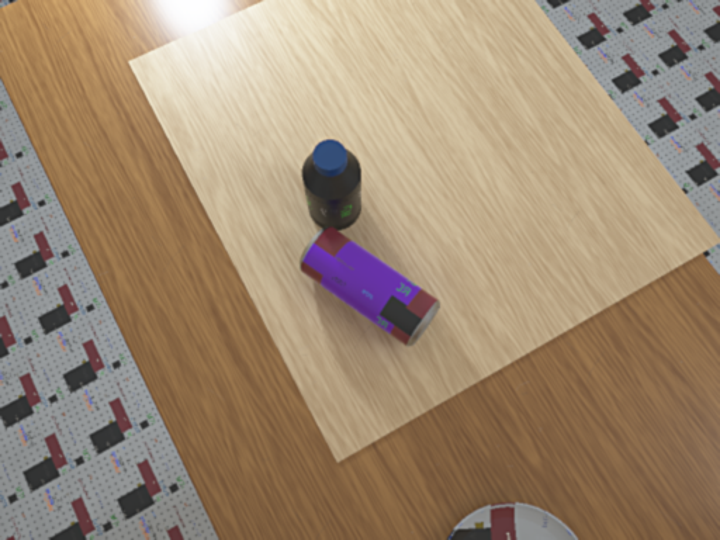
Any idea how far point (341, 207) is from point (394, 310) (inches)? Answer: roughly 4.3 inches
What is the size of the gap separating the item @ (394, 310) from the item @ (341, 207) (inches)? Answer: roughly 0.3 inches
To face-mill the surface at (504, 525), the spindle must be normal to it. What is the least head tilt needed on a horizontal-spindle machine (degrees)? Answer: roughly 89°
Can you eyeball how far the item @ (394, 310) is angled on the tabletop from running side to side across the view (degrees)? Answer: roughly 36°
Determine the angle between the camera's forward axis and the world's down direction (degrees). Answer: roughly 18°
